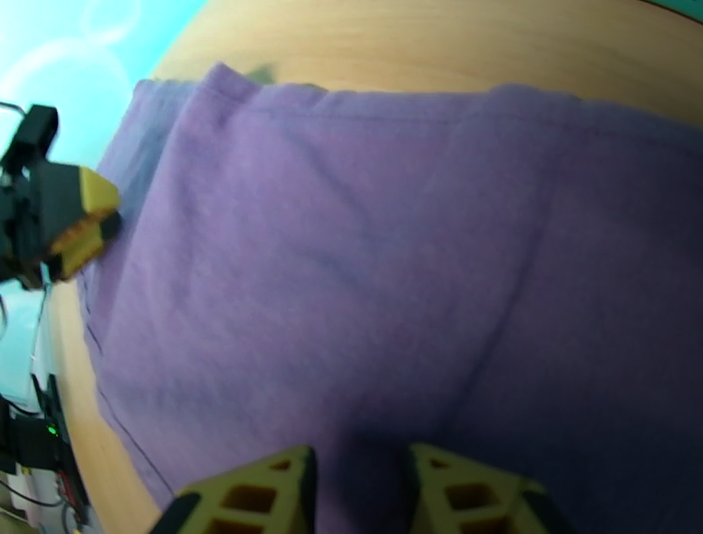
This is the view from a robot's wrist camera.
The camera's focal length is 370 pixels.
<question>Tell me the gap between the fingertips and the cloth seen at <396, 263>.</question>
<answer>0.056 metres</answer>
